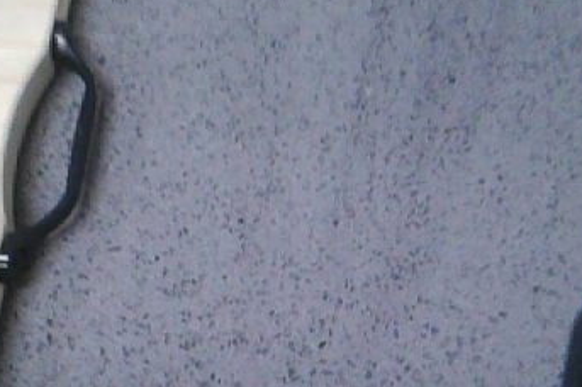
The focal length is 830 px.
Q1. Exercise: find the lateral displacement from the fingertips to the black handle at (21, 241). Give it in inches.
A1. left by 3.5

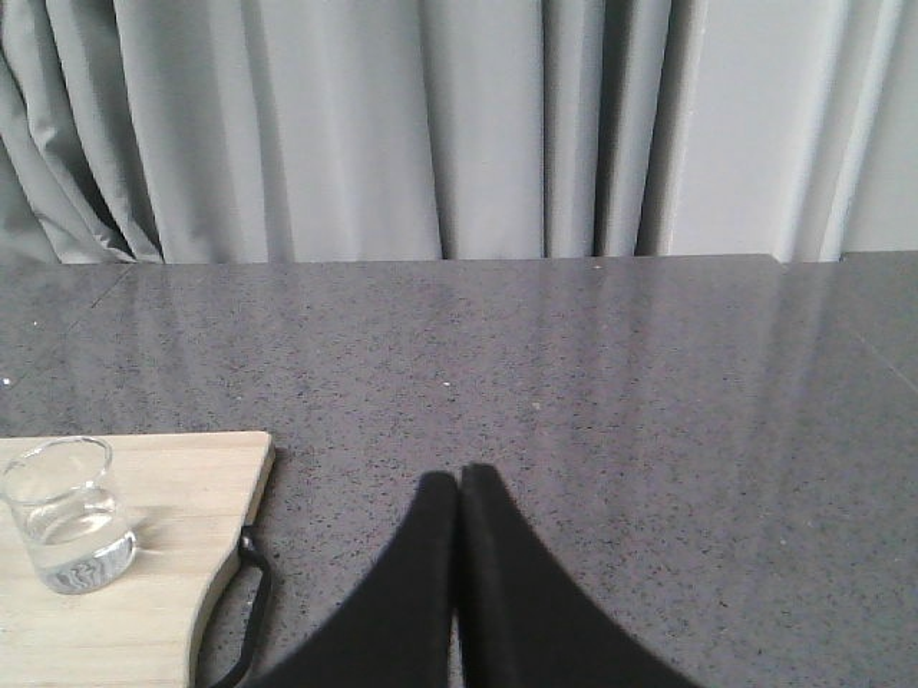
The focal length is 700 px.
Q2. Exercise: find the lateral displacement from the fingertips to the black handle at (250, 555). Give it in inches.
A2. left by 4.3

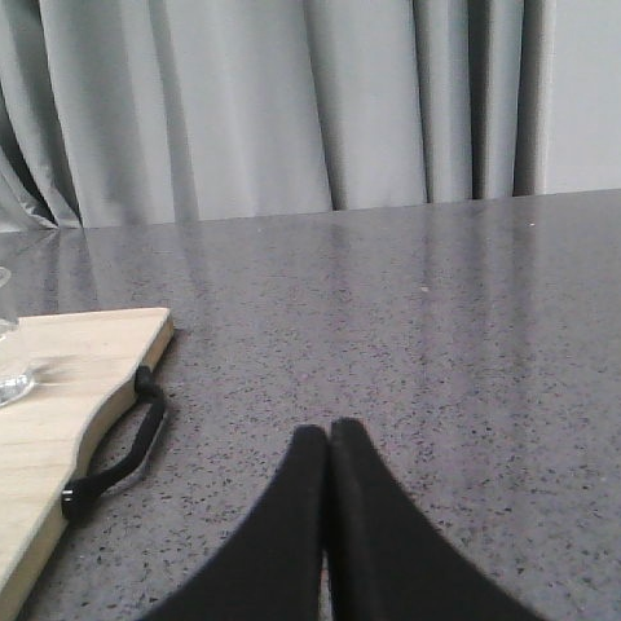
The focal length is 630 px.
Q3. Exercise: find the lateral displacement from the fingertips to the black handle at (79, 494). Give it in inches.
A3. left by 3.9

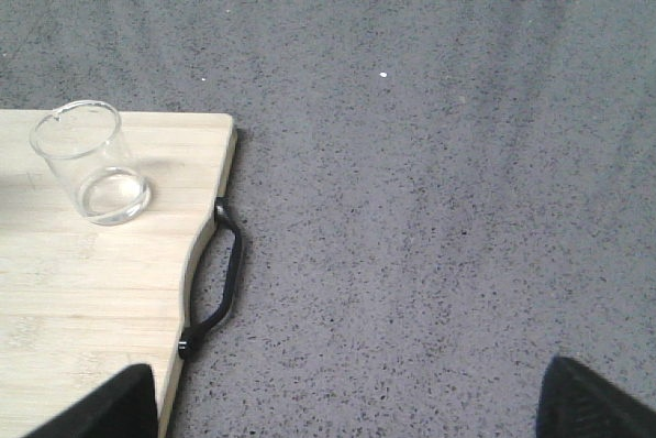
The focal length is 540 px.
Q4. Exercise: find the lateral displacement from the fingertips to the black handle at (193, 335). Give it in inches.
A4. left by 3.4

